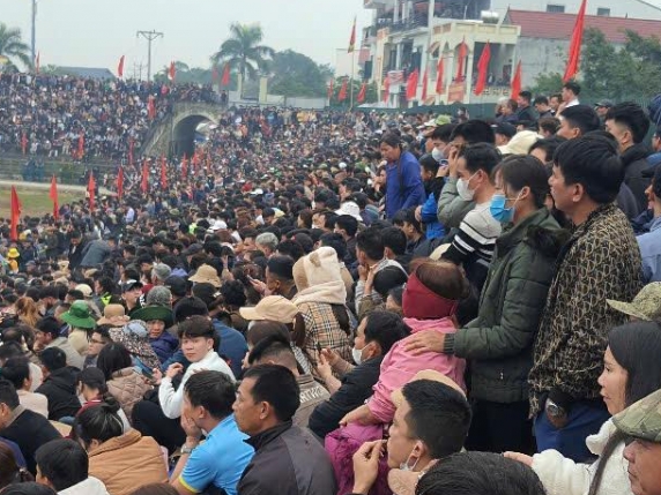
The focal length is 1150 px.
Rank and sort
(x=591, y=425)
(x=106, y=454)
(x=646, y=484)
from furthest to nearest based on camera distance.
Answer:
(x=106, y=454)
(x=591, y=425)
(x=646, y=484)

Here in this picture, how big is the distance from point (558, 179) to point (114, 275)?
10068mm

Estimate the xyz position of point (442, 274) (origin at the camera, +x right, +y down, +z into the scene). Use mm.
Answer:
(496, 119, 5128)

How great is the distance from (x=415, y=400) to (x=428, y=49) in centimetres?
5537

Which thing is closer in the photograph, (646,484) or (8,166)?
(646,484)

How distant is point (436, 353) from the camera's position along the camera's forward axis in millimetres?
4908

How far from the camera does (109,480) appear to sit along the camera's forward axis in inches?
225

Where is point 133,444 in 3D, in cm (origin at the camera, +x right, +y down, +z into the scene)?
(-101, 101, 587)

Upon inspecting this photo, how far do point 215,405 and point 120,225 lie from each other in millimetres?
24842

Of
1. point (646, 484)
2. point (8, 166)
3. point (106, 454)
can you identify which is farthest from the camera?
point (8, 166)

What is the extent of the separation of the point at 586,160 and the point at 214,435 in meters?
2.01

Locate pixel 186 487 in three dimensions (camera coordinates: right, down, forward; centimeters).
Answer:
(-63, 105, 503)

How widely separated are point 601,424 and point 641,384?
94 cm

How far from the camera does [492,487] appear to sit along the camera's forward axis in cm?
296

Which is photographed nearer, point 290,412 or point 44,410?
point 290,412

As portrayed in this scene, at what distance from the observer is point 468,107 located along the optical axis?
3071cm

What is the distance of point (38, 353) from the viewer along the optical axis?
903 cm

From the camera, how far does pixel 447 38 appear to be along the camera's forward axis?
54.1m

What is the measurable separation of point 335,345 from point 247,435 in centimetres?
154

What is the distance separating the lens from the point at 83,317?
9462mm

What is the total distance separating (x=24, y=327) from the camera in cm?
1059

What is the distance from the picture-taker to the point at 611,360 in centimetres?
337

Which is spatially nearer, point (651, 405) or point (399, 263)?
point (651, 405)
